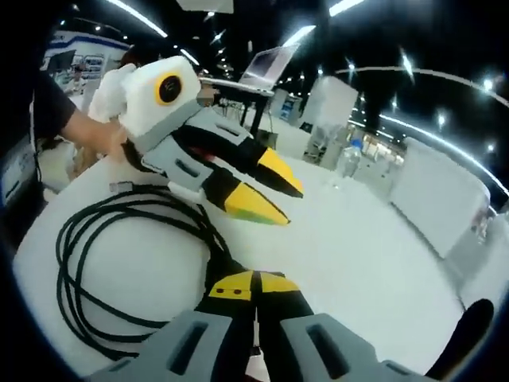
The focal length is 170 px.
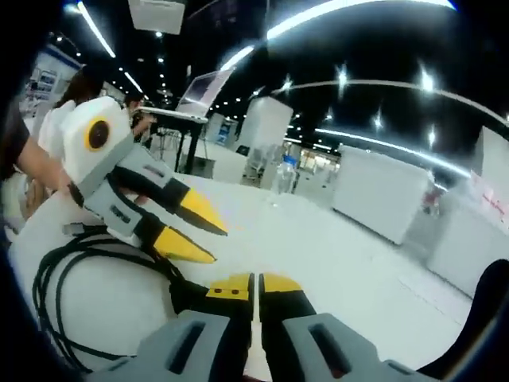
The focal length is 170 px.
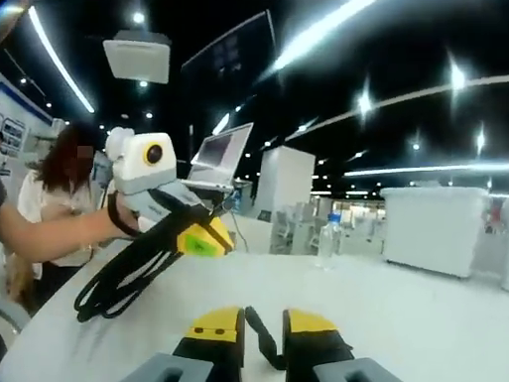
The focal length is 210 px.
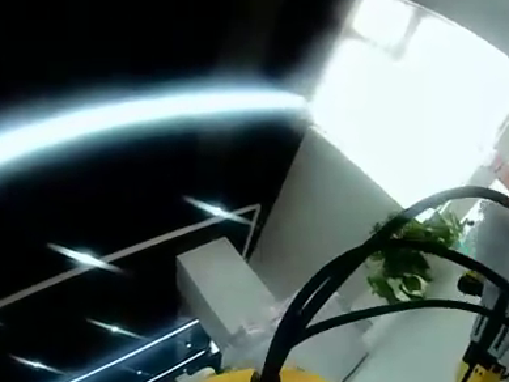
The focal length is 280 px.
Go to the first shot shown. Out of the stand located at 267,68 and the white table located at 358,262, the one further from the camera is the stand.
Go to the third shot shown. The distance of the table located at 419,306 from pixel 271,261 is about 37.2 cm.
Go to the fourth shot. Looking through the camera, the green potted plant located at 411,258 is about 81.6 cm away.
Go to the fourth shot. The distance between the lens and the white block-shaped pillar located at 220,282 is 305.1 cm.
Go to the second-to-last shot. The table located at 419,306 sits 23.2 cm from the camera.
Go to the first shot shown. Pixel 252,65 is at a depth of 68.1 cm.
